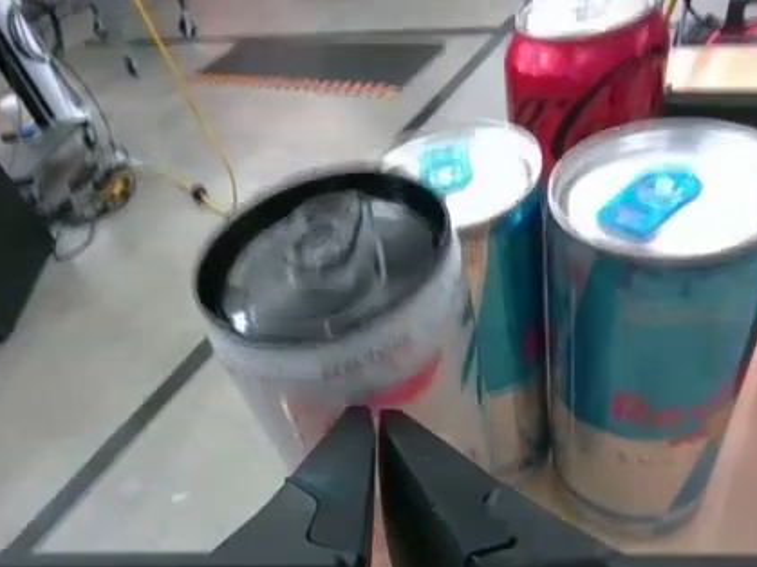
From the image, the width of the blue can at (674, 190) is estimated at 5.2 centimeters.
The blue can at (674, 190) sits 13.3 centimeters from the camera.
